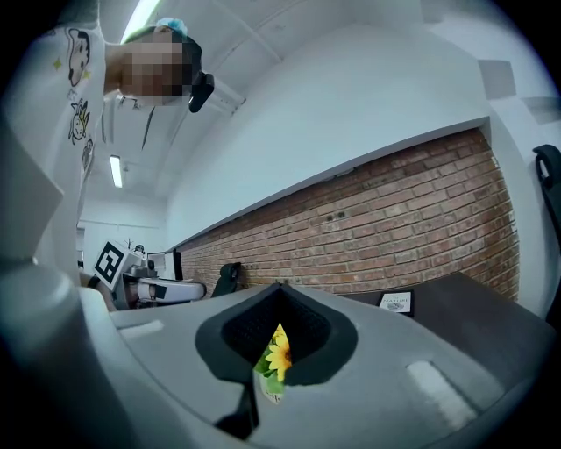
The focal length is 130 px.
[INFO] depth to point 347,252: 0.66m
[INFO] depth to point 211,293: 1.49m
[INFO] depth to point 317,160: 0.66m
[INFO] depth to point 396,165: 0.53m
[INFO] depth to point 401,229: 0.51m
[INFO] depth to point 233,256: 1.24m
